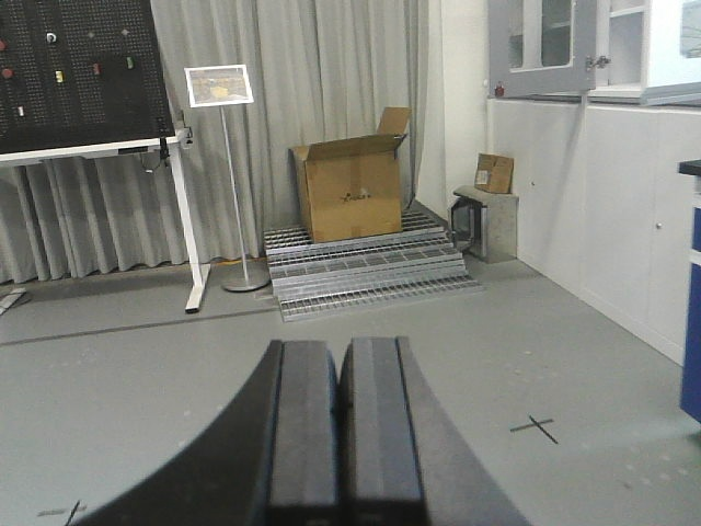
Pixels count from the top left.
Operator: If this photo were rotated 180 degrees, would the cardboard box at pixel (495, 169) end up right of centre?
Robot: no
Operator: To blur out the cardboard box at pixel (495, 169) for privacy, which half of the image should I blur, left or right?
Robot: right
